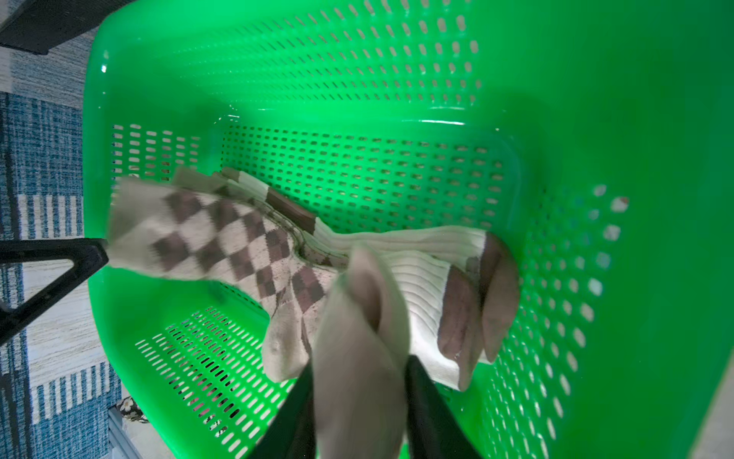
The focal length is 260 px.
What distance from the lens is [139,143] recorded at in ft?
0.82

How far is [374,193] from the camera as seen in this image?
193mm

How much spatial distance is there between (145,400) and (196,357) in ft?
0.13

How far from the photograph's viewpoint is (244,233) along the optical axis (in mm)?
218

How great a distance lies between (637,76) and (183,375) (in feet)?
1.02

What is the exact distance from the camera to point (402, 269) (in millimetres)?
163

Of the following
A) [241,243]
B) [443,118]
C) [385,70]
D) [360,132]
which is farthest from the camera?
[241,243]

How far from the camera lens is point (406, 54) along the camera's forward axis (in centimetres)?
12.3

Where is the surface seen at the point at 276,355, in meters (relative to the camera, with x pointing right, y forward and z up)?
(-0.063, 0.190, -0.088)

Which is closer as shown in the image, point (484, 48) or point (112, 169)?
point (484, 48)

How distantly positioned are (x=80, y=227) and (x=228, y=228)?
0.48m

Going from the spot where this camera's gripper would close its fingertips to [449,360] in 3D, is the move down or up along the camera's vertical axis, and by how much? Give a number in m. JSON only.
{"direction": "down", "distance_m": 0.022}

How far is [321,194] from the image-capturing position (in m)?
0.22

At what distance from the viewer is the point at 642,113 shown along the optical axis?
0.226 feet

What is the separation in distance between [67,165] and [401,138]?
0.60 meters

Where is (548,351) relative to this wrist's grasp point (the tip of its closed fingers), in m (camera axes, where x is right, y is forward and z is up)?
(0.076, 0.011, 0.003)

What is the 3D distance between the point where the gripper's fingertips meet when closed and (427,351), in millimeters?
78

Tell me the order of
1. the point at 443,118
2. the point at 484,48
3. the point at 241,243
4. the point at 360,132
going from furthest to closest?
1. the point at 241,243
2. the point at 360,132
3. the point at 443,118
4. the point at 484,48

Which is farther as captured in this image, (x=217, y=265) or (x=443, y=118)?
(x=217, y=265)

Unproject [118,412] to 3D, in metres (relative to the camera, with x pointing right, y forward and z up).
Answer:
(-0.519, 0.547, -0.368)

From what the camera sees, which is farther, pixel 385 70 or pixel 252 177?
pixel 252 177

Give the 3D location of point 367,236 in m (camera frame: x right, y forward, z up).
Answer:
(0.003, 0.190, -0.006)

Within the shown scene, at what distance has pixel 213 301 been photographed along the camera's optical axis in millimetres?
289

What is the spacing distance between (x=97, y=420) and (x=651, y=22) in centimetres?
91.0

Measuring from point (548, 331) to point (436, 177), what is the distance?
99 mm

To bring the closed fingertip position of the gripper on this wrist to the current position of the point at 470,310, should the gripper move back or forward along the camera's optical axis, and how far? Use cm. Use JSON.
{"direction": "forward", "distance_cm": 4.4}

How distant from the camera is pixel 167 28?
0.16 meters
